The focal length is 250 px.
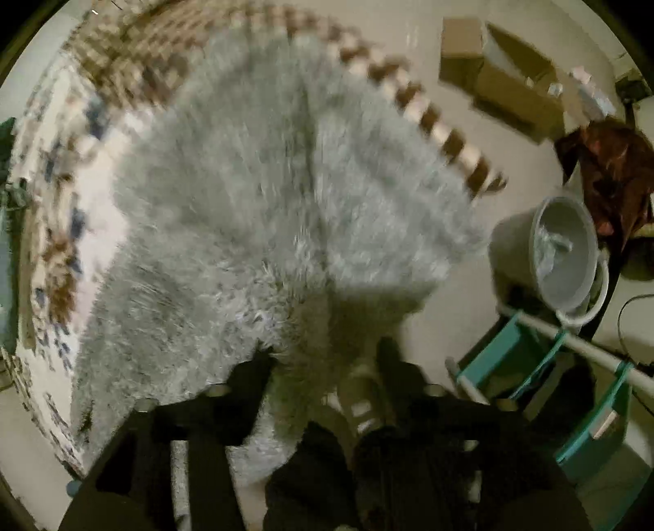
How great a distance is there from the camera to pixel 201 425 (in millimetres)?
55

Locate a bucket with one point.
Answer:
(563, 253)
